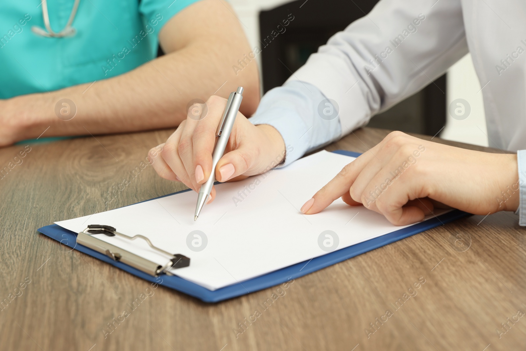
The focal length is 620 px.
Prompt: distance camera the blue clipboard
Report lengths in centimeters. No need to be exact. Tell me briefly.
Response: The camera is separated from the blue clipboard by 43 centimeters.

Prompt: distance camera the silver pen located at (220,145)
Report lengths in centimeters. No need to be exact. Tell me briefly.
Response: The camera is separated from the silver pen located at (220,145) by 55 centimeters.

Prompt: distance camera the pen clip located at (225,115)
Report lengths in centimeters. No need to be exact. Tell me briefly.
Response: The camera is separated from the pen clip located at (225,115) by 56 centimeters.

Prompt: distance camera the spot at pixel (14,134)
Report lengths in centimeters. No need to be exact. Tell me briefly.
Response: The camera is separated from the spot at pixel (14,134) by 81 centimeters.

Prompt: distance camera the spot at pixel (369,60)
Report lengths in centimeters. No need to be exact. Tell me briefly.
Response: The camera is separated from the spot at pixel (369,60) by 78 centimeters.

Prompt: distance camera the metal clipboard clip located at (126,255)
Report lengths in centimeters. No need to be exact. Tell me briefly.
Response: The camera is separated from the metal clipboard clip located at (126,255) by 45 centimeters.

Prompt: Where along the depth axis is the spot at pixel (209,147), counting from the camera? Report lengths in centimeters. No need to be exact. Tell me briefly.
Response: The spot at pixel (209,147) is at a depth of 54 centimeters.

